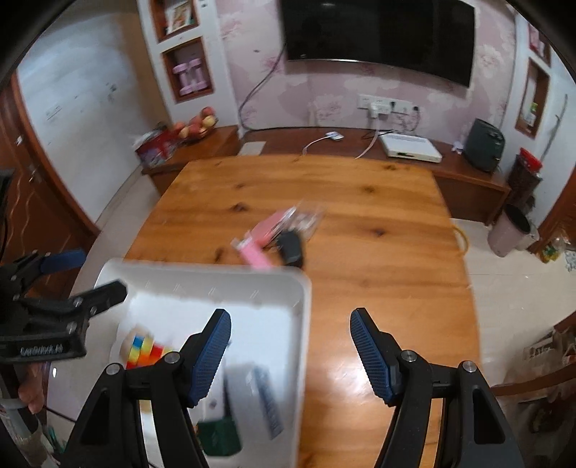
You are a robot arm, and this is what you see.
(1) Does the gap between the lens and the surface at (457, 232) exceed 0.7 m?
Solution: yes
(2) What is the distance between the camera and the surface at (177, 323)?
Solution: 0.287 m
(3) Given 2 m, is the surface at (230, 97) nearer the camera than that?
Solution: yes
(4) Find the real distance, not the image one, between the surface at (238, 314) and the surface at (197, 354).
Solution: 0.220 m
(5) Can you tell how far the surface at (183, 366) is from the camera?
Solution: 0.069 m
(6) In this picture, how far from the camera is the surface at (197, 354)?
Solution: 0.077 m
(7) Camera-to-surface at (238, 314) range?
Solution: 0.290 m
